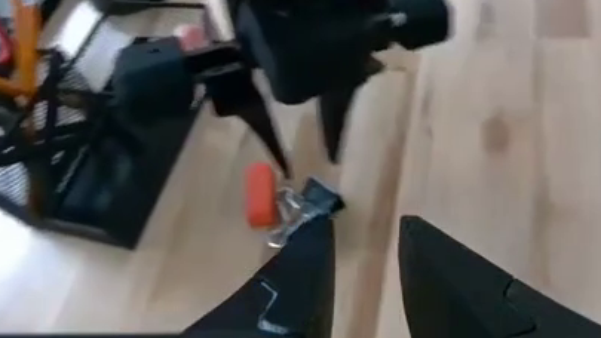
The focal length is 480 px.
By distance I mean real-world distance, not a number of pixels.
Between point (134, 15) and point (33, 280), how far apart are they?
27.9 cm

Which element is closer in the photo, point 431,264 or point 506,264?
point 431,264

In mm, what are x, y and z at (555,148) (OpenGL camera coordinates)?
(171, 13, -311)

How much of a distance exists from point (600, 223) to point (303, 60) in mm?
206

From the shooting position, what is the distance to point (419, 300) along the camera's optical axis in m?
0.09

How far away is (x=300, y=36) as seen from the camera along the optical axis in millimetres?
220

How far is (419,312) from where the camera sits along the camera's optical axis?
8.5 centimetres

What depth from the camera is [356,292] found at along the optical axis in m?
0.29

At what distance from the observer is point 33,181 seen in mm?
354

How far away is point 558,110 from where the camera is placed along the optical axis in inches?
12.83

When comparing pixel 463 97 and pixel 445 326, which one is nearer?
pixel 445 326

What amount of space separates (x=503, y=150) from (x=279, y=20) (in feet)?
0.61

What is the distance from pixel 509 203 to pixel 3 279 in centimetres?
35.8

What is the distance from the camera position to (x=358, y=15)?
221mm

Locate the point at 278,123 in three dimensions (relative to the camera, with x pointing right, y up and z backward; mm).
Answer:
(-17, 35, -378)

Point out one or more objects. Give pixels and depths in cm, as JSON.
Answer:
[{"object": "clips", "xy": [304, 202], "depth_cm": 33.3}]

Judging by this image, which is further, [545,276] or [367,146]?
[367,146]

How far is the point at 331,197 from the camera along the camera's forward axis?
326 millimetres
